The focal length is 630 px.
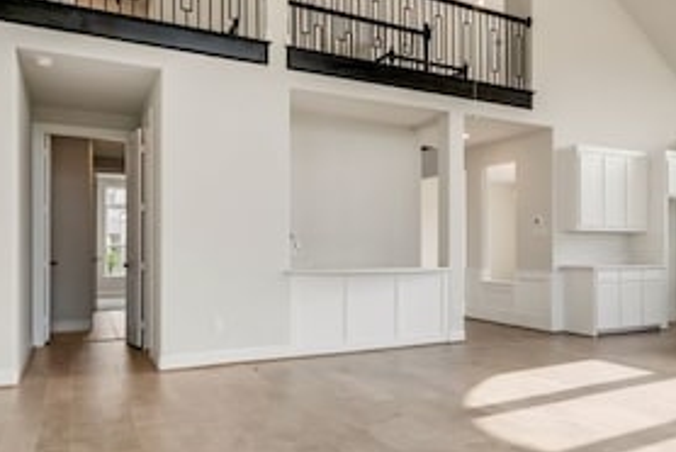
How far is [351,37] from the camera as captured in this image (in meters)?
9.22

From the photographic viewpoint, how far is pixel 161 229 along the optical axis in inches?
233

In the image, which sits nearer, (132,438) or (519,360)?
(132,438)

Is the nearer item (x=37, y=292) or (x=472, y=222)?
(x=37, y=292)

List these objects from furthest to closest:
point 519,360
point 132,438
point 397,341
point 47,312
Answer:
point 47,312
point 397,341
point 519,360
point 132,438

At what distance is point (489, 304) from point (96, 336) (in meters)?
4.99

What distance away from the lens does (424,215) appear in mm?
8560

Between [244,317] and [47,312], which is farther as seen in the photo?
[47,312]

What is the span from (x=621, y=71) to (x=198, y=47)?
18.0ft

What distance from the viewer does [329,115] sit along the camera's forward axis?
25.9 ft

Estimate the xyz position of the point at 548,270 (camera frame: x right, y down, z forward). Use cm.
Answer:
(272, 58, 765)

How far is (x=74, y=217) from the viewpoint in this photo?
9.22 m

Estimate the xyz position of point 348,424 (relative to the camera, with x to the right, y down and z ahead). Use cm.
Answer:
(10, 119, 384)

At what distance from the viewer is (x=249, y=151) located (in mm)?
6177

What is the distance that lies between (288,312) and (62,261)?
418 cm

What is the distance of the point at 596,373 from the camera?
489 cm

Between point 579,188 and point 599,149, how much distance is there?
0.62 m

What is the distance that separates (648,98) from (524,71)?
2.11 m

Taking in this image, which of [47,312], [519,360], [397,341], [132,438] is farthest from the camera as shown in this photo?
[47,312]

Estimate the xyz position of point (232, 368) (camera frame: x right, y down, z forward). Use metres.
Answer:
(-0.83, 1.24, 5.81)

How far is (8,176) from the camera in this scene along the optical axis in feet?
18.5

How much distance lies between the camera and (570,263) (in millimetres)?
7675

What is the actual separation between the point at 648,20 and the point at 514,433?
6985 millimetres
